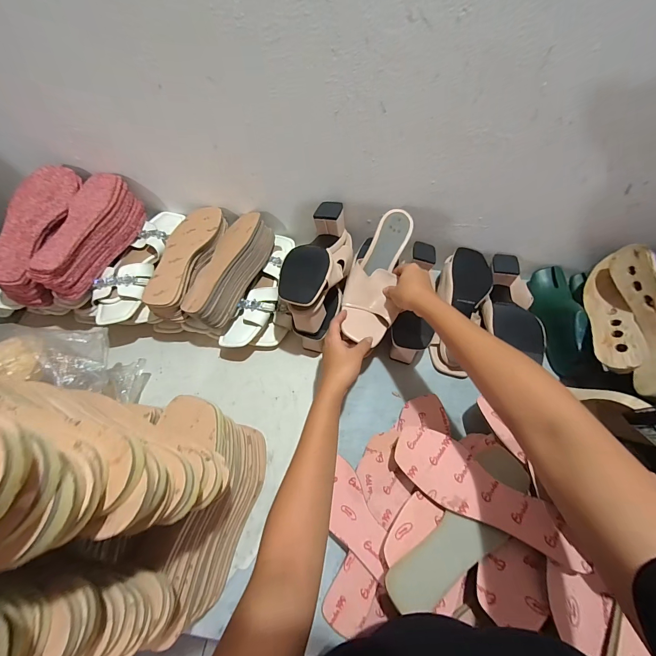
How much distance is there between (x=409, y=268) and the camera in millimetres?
498

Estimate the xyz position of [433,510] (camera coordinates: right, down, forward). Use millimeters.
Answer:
(141, 245, 430)

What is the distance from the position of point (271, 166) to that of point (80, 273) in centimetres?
39.1

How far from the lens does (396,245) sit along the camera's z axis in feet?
1.817

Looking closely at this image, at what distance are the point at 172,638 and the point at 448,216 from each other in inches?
28.35

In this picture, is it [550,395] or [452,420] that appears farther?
[452,420]

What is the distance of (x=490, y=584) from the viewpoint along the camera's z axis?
381 mm

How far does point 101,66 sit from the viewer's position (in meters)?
0.548

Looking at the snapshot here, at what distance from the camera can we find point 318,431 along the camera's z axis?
1.329 ft

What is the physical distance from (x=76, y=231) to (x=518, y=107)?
711 millimetres

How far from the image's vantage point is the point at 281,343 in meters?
0.646

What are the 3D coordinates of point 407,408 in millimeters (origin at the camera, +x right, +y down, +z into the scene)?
(142, 143, 573)

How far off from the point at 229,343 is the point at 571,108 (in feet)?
2.030

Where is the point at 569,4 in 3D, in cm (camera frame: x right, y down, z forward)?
(25.2, -33.7, 33.5)

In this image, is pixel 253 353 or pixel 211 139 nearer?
pixel 211 139

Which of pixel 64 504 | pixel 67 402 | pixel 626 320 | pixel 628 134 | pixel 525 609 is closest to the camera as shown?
pixel 64 504

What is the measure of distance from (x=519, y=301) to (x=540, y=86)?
1.140 ft

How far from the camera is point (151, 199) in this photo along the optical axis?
69.7 cm

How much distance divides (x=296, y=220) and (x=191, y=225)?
213 millimetres

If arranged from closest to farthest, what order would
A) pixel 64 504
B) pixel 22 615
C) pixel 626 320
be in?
1. pixel 64 504
2. pixel 22 615
3. pixel 626 320

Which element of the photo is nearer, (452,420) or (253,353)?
(452,420)

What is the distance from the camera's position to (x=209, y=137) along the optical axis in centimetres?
54.4

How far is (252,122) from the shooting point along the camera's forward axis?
1.694 ft
